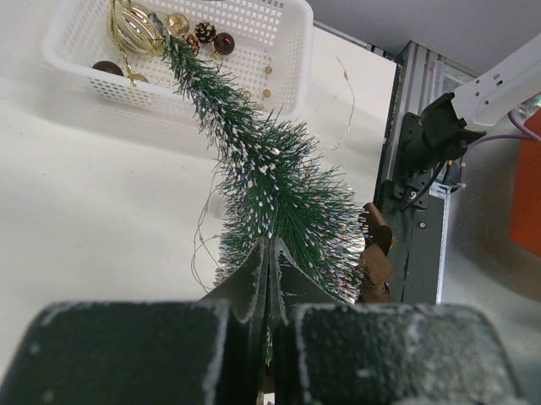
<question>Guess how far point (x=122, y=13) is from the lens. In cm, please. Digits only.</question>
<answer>50.0</answer>
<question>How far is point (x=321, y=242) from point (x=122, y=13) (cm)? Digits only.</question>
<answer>52.6</answer>
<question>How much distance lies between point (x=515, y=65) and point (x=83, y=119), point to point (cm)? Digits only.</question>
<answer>60.4</answer>
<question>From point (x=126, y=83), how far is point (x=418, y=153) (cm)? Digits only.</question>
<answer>47.3</answer>
